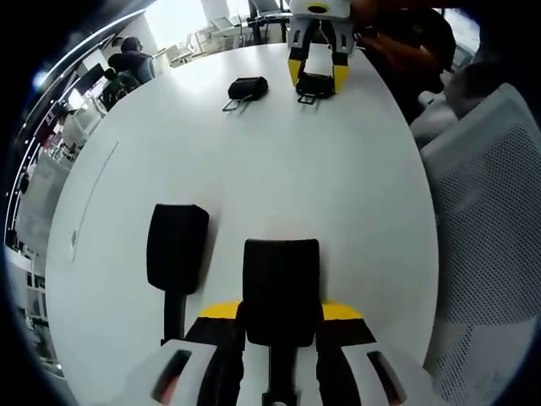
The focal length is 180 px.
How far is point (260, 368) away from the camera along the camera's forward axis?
0.11 metres

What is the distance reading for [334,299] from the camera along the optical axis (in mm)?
122

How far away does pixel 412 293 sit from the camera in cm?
11.2

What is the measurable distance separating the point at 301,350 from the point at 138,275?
181 mm

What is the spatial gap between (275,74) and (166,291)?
0.35 meters

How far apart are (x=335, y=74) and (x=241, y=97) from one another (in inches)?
5.48

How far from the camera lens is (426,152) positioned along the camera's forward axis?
0.529 feet

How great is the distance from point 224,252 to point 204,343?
9.4cm

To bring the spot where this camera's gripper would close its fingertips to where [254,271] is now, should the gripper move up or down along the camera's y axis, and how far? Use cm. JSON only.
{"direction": "up", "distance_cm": 2.4}

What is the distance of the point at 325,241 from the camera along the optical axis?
5.47 inches

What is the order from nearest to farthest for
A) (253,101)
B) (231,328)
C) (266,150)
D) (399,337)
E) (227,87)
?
(231,328), (399,337), (266,150), (253,101), (227,87)

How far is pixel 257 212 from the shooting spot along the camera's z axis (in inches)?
6.08

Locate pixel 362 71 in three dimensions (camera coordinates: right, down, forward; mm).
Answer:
(168, -287, 244)

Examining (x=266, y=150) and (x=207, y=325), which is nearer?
(x=207, y=325)

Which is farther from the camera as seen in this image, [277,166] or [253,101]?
[253,101]

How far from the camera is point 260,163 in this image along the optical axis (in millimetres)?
173

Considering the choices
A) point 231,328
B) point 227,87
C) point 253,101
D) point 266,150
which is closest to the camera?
point 231,328

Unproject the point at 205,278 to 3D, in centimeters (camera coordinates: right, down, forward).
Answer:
(-6.2, 5.5, 13.8)

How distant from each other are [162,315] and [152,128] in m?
0.30

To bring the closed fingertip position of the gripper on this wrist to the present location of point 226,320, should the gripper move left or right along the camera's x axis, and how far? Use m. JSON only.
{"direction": "left", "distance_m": 0.029}

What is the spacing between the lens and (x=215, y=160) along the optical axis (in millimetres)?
184

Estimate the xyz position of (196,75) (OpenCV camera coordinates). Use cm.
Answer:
(-20.7, -35.1, 31.5)

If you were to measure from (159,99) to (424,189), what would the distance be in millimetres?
541

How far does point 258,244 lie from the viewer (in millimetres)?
109

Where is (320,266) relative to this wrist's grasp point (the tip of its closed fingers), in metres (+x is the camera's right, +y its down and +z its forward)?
(0.029, -0.019, 0.017)

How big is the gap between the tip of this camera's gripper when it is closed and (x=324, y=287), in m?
0.03

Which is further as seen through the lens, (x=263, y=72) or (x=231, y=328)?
(x=263, y=72)
